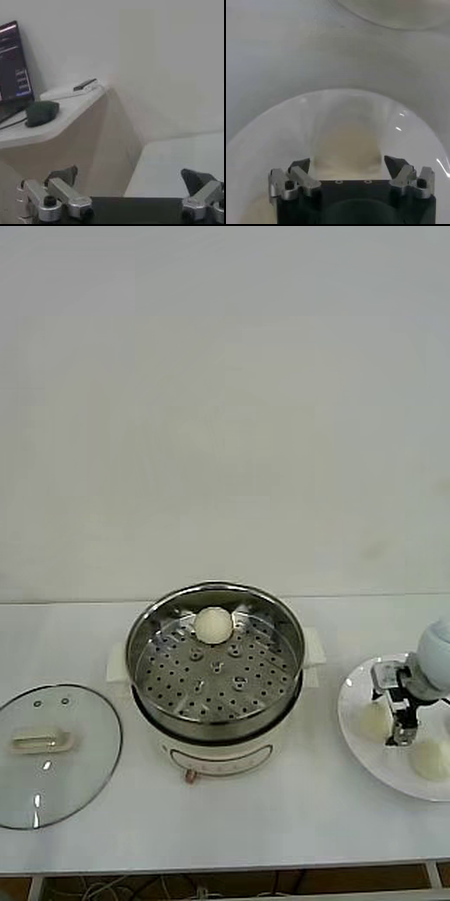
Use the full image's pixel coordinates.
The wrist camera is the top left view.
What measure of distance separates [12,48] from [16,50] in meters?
0.015

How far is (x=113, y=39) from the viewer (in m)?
0.733

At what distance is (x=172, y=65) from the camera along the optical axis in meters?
0.705

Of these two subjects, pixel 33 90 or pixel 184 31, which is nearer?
pixel 184 31

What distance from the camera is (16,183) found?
1.051 metres

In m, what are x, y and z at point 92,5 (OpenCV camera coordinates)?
(-0.052, -0.290, 0.719)

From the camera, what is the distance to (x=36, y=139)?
0.489 m

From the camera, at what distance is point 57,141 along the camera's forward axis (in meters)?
0.917

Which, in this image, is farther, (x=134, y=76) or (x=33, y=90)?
(x=33, y=90)

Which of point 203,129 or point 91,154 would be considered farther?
point 91,154

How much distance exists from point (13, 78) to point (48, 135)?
1.396 feet

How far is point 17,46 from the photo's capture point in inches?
31.96

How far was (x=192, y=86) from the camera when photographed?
2.317 feet

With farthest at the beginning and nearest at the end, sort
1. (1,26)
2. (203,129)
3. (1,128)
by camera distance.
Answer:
(1,26), (203,129), (1,128)

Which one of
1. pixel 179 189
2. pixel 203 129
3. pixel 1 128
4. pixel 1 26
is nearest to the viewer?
pixel 179 189

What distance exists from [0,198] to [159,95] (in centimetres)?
80.4

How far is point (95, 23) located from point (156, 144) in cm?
38.1

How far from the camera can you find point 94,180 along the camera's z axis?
926 mm

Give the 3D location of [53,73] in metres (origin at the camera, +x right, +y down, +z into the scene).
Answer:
(-0.183, -0.121, 0.830)

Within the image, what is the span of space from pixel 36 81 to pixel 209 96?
534 millimetres

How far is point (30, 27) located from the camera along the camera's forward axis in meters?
0.802

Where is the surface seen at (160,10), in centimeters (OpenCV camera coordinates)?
(12.4, -25.9, 66.7)

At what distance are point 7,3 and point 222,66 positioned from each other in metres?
0.642
